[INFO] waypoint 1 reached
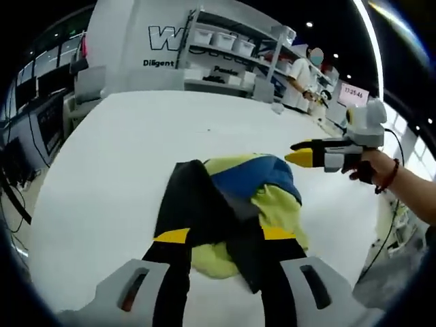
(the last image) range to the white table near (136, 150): 29.6 cm
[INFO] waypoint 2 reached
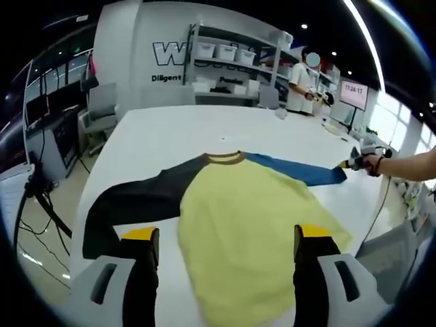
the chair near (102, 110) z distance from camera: 142.8 cm
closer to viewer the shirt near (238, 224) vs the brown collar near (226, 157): the shirt
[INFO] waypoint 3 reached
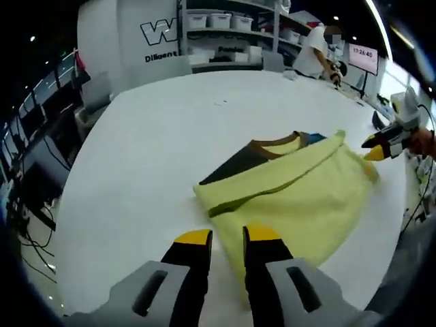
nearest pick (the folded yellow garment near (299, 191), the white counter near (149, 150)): the folded yellow garment
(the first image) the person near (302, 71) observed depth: 115.2 cm
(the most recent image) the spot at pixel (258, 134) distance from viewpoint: 29.3 cm
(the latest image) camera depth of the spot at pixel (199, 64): 160.2 cm
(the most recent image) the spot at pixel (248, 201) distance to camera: 17.3 cm
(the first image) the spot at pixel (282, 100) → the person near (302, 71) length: 45.3 cm
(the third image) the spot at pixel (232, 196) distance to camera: 18.0 cm
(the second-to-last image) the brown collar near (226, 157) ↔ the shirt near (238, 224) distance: 23.8 cm
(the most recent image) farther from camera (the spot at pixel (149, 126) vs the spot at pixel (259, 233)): the spot at pixel (149, 126)
